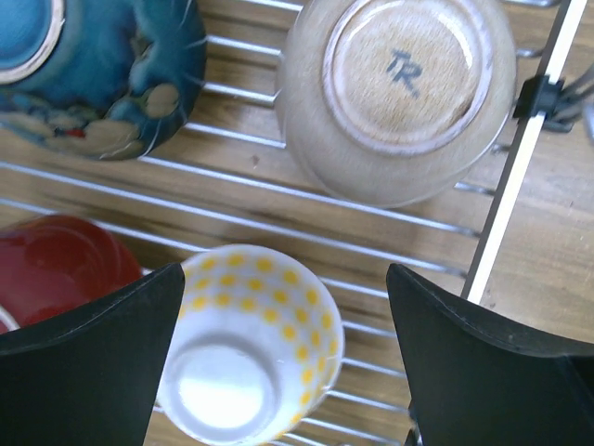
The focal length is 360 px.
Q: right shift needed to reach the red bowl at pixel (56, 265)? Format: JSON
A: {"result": false}
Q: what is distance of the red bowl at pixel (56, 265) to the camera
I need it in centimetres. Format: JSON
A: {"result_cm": 18.9}
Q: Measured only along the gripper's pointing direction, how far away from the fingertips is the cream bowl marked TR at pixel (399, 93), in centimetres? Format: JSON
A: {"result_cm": 4.2}
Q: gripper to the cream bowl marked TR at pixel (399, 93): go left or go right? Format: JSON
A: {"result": "right"}
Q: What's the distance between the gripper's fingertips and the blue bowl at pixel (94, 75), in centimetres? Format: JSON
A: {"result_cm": 11.4}
